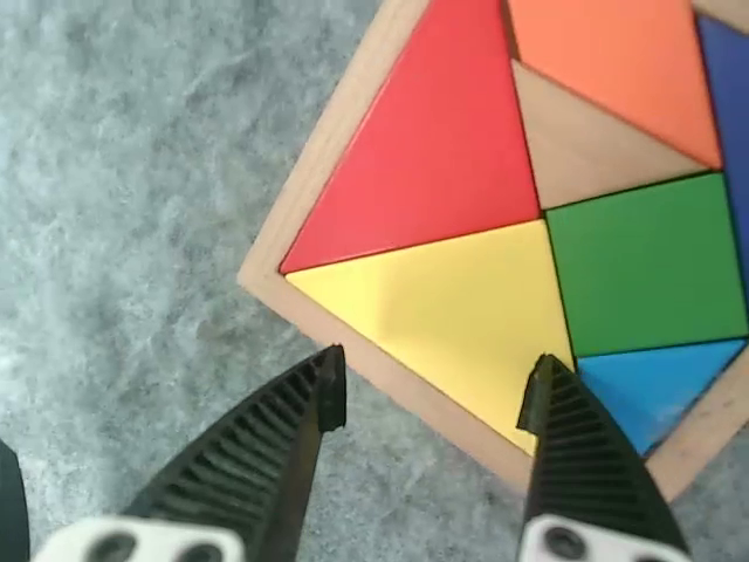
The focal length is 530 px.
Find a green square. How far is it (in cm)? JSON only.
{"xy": [650, 264], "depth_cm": 12.3}
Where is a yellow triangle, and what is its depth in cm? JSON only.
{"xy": [451, 309], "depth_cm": 14.2}
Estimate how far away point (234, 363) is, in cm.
17.6
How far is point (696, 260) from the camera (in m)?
0.120
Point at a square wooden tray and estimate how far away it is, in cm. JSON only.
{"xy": [307, 193], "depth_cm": 15.0}
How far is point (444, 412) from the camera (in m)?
0.145
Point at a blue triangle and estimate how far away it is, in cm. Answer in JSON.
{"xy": [655, 379], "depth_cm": 12.6}
